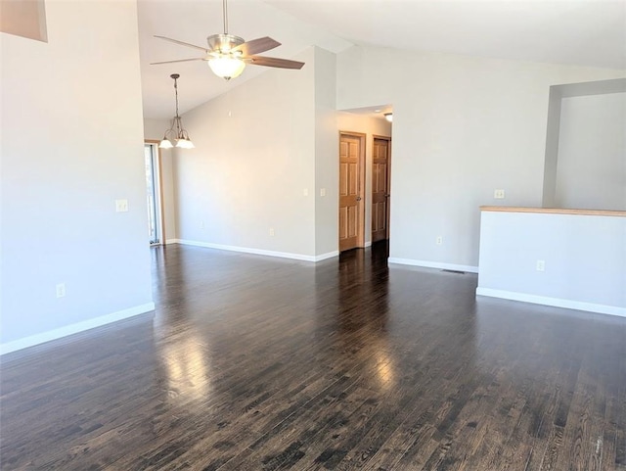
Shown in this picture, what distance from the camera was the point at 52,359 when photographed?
322 centimetres

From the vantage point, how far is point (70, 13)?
139 inches

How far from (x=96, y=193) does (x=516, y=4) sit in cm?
389

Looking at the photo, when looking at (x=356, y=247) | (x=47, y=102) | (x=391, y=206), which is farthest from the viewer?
(x=356, y=247)

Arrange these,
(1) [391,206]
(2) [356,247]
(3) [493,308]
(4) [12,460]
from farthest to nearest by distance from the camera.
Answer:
(2) [356,247] → (1) [391,206] → (3) [493,308] → (4) [12,460]

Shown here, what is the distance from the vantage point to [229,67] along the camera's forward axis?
3.33 meters

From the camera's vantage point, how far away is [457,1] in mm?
3412

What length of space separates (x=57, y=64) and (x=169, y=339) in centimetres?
248

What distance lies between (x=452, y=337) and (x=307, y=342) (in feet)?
4.07

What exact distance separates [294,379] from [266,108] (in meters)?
5.22

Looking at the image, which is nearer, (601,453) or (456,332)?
(601,453)

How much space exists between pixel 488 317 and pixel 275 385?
2356mm

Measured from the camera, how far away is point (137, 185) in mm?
4184

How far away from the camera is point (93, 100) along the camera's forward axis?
3.76 m

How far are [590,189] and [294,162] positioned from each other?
4202 millimetres

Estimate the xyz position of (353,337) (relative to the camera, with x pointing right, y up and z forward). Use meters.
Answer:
(0.35, -0.88, 3.62)

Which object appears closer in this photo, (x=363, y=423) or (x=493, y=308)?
(x=363, y=423)

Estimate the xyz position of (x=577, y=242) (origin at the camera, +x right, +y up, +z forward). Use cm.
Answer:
(270, -7, 429)

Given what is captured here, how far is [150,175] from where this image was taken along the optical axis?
8617 mm

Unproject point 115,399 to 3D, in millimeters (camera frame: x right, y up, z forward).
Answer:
(-1242, -1029, 2648)

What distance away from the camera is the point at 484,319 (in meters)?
4.04

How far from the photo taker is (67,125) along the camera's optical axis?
3.61m

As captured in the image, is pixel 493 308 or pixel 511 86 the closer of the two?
pixel 493 308
